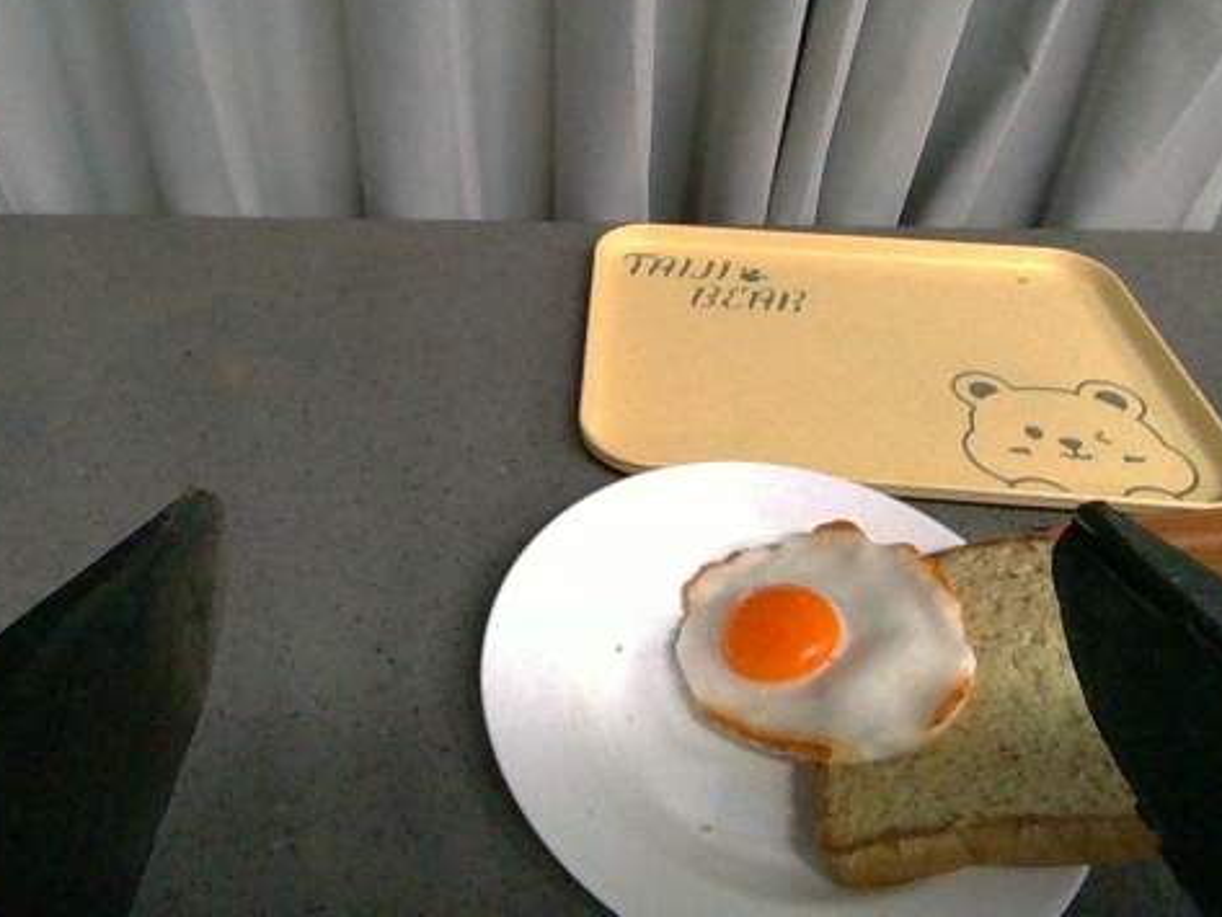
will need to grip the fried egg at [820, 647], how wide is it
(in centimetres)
About 9.4 centimetres.

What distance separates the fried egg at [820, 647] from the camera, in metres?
About 0.347 metres.

